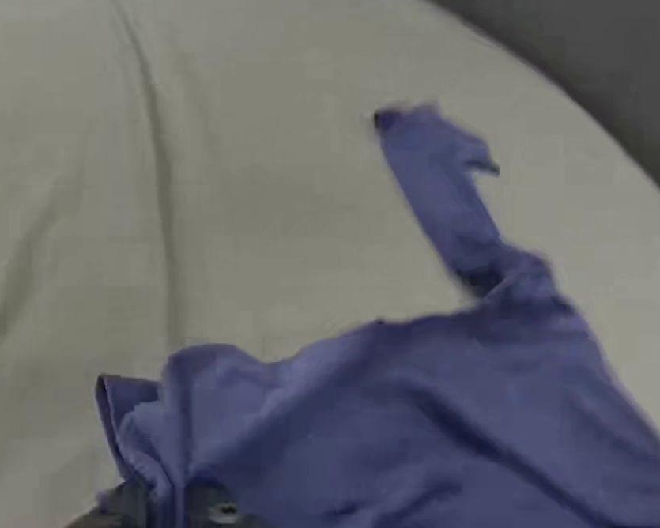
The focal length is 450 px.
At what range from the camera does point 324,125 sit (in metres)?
0.459

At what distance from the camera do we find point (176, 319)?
25.1 centimetres

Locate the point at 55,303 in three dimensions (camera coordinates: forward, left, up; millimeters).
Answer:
(227, 158, -23)

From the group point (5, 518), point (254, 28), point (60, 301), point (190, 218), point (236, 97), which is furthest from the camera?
point (254, 28)

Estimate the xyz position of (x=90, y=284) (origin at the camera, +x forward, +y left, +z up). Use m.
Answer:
(0.244, 0.143, -0.012)

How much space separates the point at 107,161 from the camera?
1.057ft

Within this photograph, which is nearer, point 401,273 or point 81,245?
point 81,245

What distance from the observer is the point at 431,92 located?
629 millimetres

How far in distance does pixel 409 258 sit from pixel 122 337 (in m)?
0.224

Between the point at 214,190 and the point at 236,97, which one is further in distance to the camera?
the point at 236,97

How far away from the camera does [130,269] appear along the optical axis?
0.859ft

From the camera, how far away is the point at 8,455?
16.3cm

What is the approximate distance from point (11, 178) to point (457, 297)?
0.357 m

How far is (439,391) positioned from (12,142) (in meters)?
0.373

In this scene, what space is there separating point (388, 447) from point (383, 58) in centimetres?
62.7

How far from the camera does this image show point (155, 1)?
25.15 inches

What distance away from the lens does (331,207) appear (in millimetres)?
368

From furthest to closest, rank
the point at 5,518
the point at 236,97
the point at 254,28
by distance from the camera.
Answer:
1. the point at 254,28
2. the point at 236,97
3. the point at 5,518

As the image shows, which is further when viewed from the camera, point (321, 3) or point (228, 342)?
point (321, 3)

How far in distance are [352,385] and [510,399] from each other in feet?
0.332

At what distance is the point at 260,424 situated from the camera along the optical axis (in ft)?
0.590

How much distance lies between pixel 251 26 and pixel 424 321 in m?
0.536

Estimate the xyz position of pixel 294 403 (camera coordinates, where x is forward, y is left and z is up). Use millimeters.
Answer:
(195, 14, -61)
